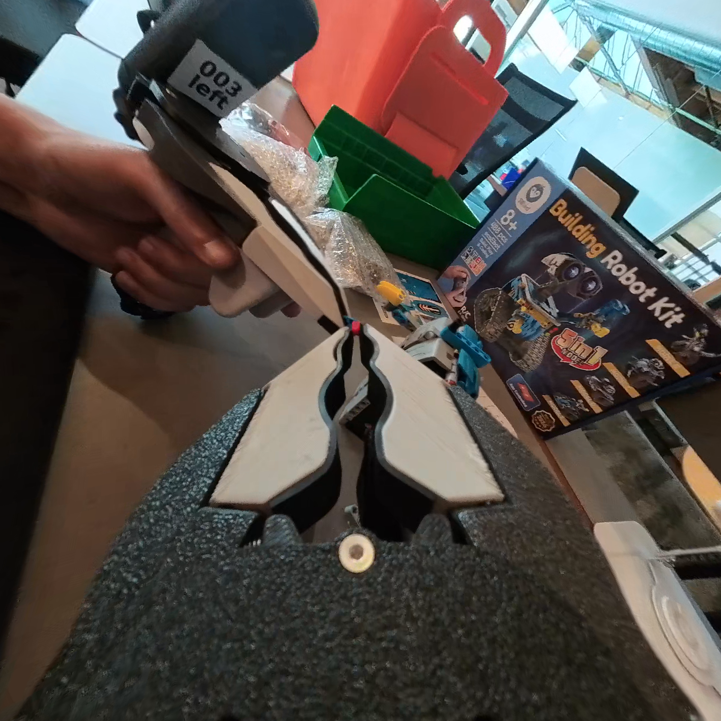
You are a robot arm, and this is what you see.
Need depth of pixel (x=604, y=389) from the camera. Reply in plain English.
Roughly 37 cm from the viewpoint.
Estimate the distance from the camera to pixel (x=646, y=459). Reply in plain English.
262 cm or so.
depth from camera for pixel (x=503, y=397)
Reply in plain English.
About 45 cm from the camera.
I need to know: is pixel (x=666, y=54) nearer the camera than pixel (x=628, y=267) is?
no
Give the depth of pixel (x=181, y=275) relative to the camera. Reply in plain English.
Approximately 18 cm.
how far away is pixel (x=210, y=76) from the camera in this shot
Reply in plain English.
About 17 cm from the camera.
How far apart are pixel (x=503, y=397) and pixel (x=604, y=389) in real space, point to point? Reply in plain English.
Roughly 12 cm.
